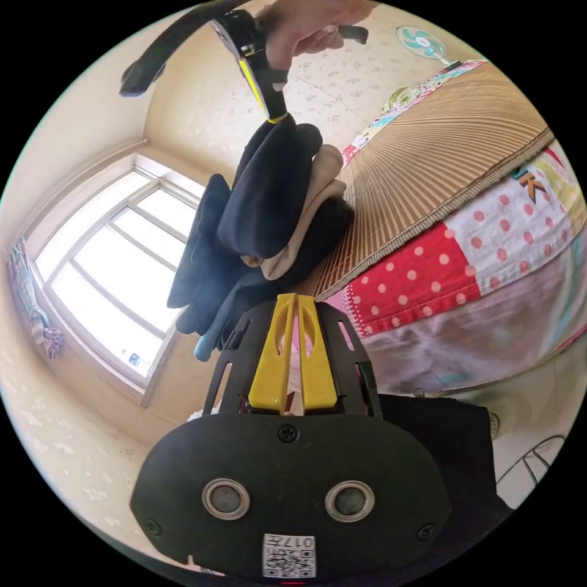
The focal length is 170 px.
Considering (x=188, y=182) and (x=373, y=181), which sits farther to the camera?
(x=188, y=182)

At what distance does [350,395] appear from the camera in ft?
0.21

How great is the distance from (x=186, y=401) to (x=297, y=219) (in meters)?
1.20

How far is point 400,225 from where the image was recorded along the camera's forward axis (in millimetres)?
155

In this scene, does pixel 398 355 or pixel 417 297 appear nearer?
pixel 417 297

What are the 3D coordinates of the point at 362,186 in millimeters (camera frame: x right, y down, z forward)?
(165, -283, 363)

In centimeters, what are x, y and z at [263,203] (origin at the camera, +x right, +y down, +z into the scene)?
(-5.2, -15.0, 24.4)

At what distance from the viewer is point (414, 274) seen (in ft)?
0.44

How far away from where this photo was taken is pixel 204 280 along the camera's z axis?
0.37m

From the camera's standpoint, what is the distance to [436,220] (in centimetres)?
11.1

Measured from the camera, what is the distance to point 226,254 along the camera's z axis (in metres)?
0.36

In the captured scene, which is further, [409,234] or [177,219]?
[177,219]

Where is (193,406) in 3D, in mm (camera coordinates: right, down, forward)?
(-657, 682, 856)

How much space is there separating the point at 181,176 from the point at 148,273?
1.17 metres

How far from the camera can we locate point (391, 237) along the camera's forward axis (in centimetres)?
15.8

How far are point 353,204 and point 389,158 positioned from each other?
0.488ft

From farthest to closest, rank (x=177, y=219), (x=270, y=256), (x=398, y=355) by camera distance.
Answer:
(x=177, y=219), (x=270, y=256), (x=398, y=355)

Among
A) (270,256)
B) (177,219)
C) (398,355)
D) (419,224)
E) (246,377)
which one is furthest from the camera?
(177,219)

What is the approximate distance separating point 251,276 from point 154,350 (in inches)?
44.31

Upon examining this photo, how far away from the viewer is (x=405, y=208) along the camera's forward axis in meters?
0.16

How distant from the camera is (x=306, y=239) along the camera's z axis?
33.3cm

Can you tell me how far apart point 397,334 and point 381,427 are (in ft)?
0.45

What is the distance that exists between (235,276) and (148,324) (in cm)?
111.3
